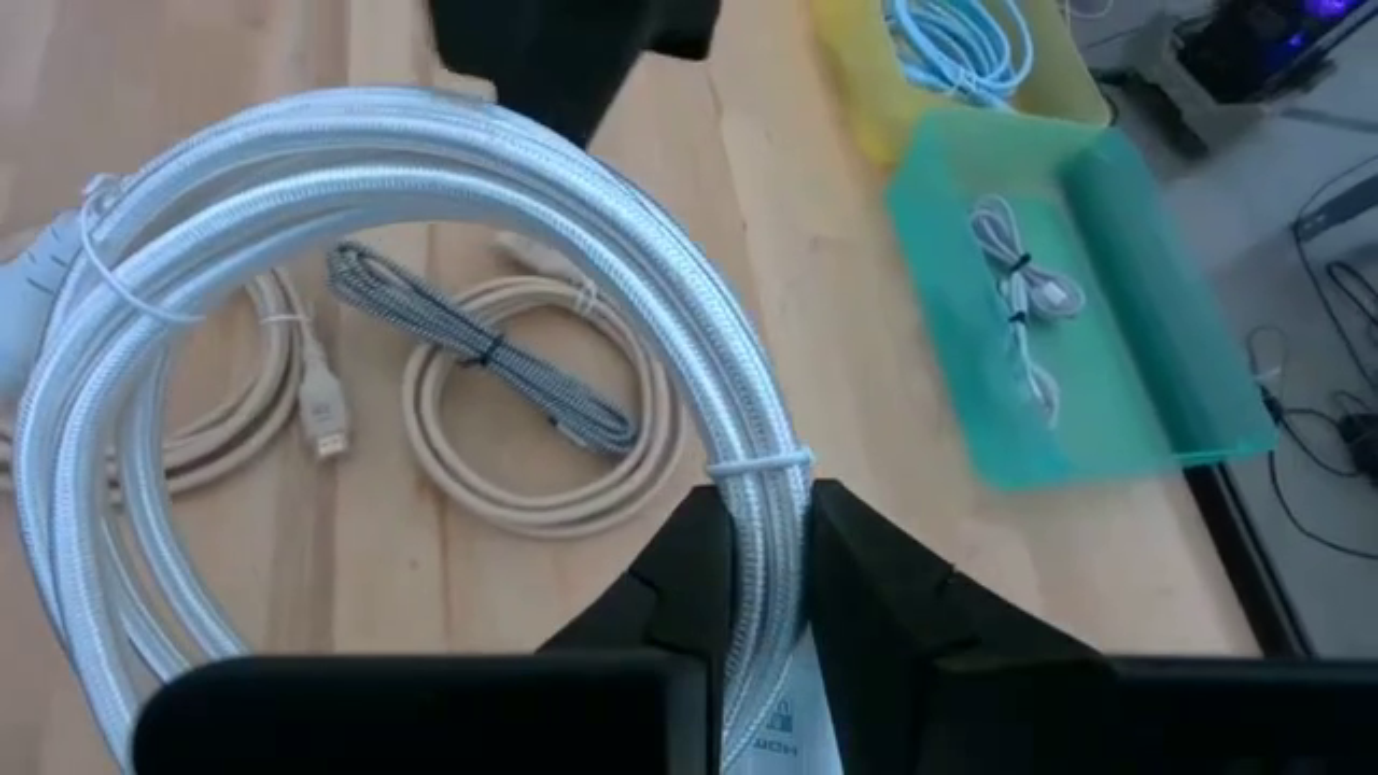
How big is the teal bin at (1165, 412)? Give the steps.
True size ≈ 26.0 cm
Edge pixels: (1011, 115), (1133, 473)
Size in pixels = √((1133 − 1011)² + (473 − 115)²) = 378 px
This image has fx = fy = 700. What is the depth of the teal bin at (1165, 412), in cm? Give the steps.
Distance = focal length × true size ÷ size in pixels = 700 × 26.0 ÷ 378 = 48.1 cm
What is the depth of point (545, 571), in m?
0.327
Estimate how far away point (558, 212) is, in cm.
10.1
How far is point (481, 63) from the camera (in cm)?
15.0
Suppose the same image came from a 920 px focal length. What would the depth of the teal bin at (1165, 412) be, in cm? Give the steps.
Distance = focal length × true size ÷ size in pixels = 920 × 26.0 ÷ 378 = 63.3 cm
